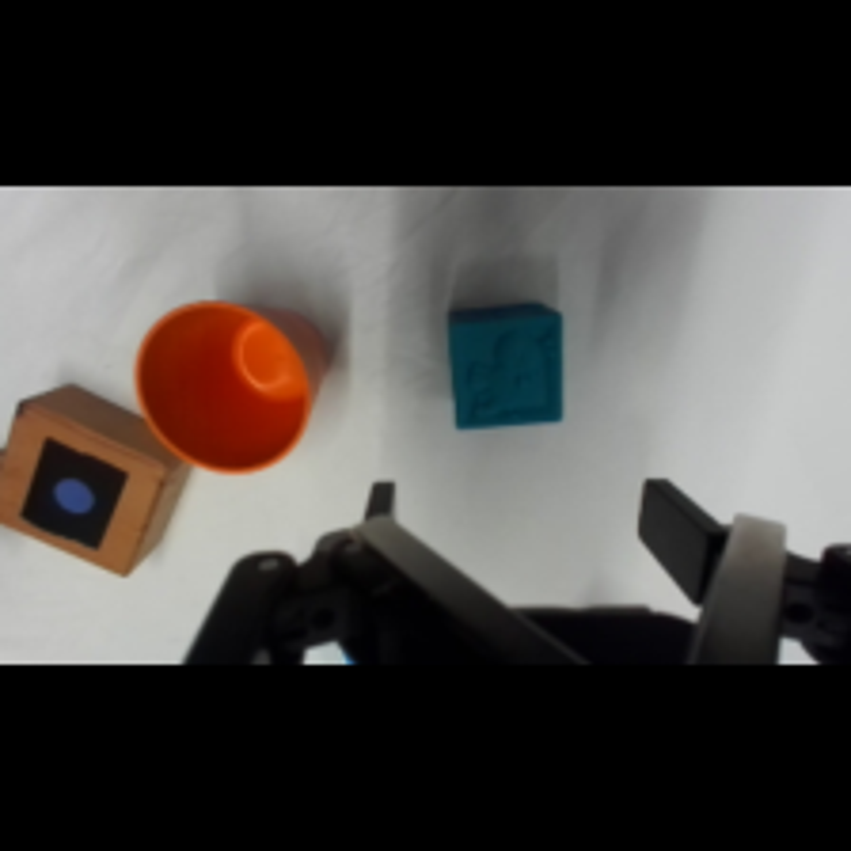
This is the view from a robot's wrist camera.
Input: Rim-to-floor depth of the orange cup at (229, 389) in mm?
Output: 76 millimetres
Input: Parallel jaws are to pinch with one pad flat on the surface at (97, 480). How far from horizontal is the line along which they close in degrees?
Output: 89 deg
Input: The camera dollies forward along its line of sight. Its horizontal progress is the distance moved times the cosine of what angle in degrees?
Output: 73 deg
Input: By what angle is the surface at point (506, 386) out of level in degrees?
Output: 1 deg
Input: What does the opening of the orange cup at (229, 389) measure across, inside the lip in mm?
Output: 74 millimetres
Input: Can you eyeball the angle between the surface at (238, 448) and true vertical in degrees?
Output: 10 deg
